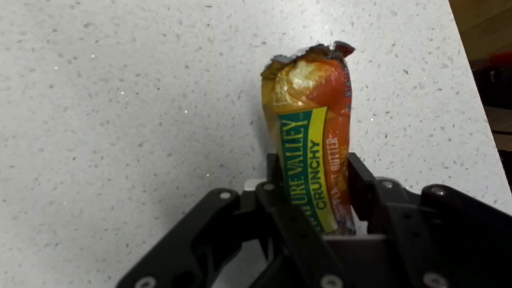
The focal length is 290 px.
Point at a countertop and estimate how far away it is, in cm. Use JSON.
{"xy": [140, 100], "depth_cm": 19.3}
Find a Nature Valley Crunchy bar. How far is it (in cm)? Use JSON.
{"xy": [312, 148], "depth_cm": 13.5}
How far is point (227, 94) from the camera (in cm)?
19.4
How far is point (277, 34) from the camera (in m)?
0.186
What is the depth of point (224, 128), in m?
0.200
